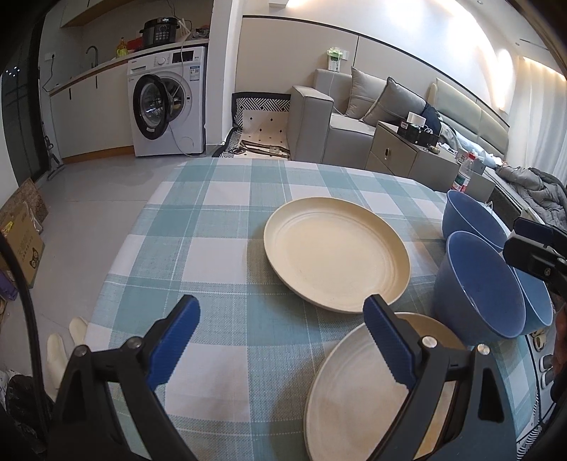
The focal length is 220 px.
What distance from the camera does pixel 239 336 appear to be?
19.0 cm

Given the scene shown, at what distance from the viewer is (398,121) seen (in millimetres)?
1301

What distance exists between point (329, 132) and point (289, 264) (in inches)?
47.65

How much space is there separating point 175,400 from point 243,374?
0.070 m

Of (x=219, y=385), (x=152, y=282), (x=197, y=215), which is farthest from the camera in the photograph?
(x=197, y=215)

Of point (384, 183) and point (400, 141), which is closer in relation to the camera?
point (384, 183)

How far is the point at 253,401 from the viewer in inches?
5.69

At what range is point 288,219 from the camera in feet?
1.003

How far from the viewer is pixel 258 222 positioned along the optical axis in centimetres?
31.4

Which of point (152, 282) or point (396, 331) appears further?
point (152, 282)

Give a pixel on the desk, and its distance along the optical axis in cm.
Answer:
(220,220), 30.8 cm

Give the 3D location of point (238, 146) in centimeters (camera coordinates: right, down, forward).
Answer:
(-35.4, -72.6, 164.7)

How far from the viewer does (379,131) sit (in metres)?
0.982

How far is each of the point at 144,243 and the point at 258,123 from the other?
1.915 m

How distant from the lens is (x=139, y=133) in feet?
4.121

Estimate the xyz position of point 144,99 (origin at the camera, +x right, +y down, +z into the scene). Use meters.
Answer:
(-0.955, -0.947, 1.070)

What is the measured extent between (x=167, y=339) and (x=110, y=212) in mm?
1284

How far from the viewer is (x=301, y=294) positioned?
20.8 cm
